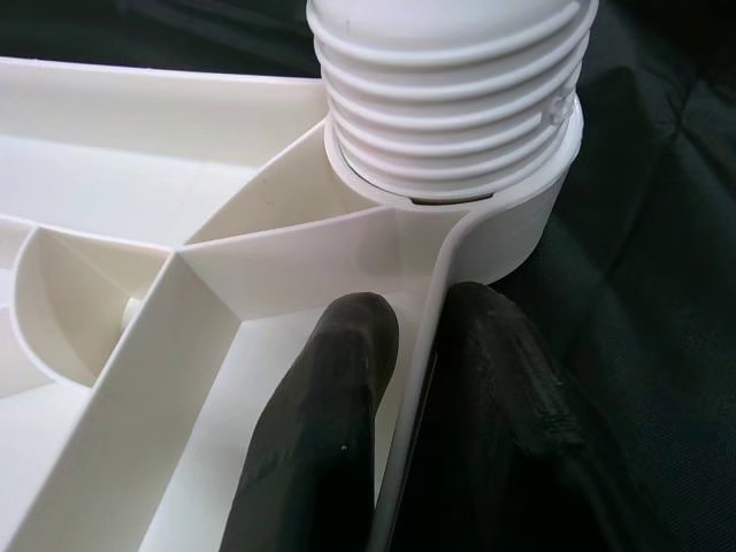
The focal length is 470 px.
Question: Along the viewing direction, how far away is the spot at pixel (275,281)?
Answer: approximately 4.8 in

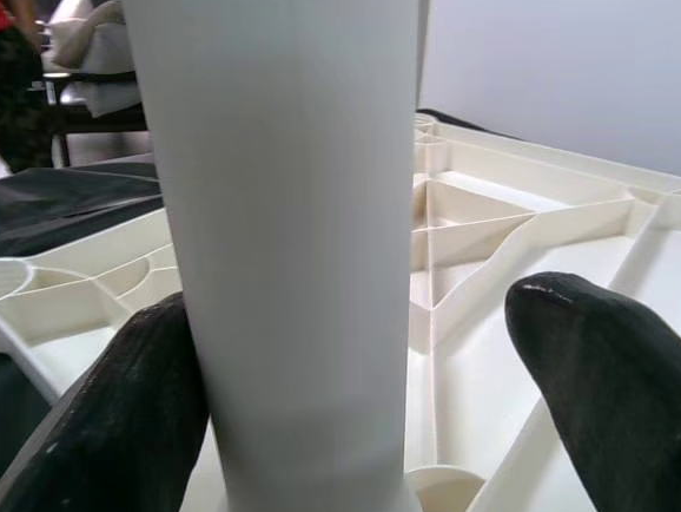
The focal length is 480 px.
Question: Along the viewing direction, how far away is the spot at pixel (324,312)?
Answer: approximately 2.6 in

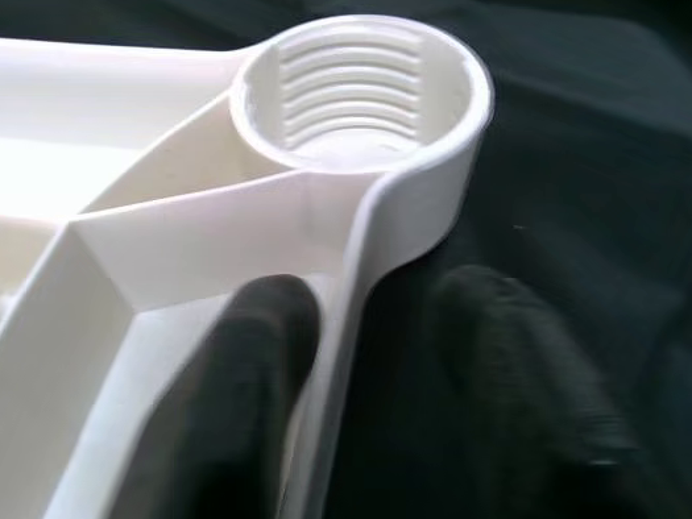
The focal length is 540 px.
Question: Along the viewing direction, how far away is the spot at pixel (317,214)?
Answer: approximately 4.5 in

